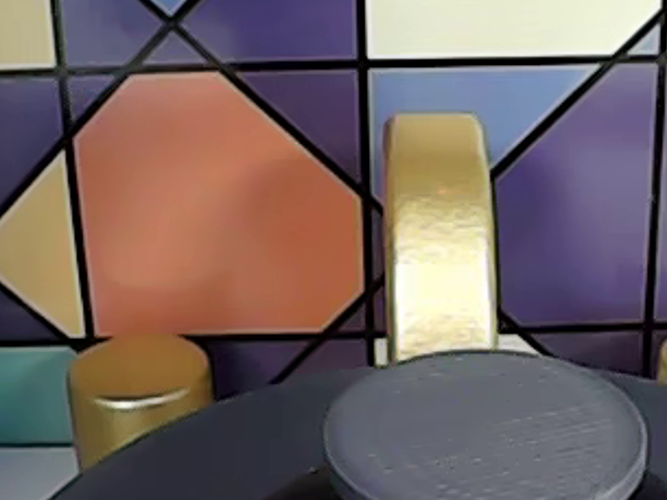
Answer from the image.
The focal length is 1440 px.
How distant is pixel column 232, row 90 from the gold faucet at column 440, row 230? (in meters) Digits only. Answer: 0.078
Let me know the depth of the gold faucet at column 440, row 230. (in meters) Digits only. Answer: 0.200
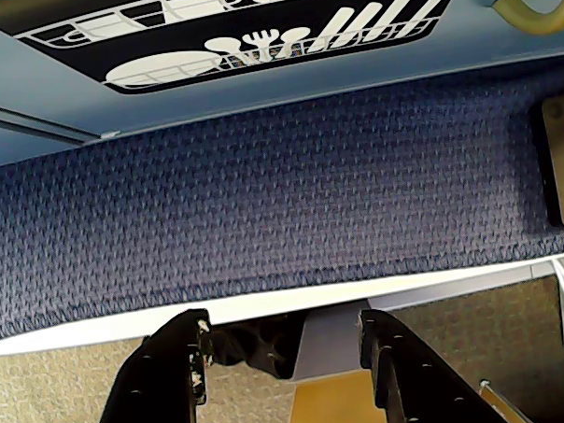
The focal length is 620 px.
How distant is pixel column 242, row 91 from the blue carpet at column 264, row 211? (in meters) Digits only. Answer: 0.072
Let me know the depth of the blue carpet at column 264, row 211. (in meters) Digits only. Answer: 0.332
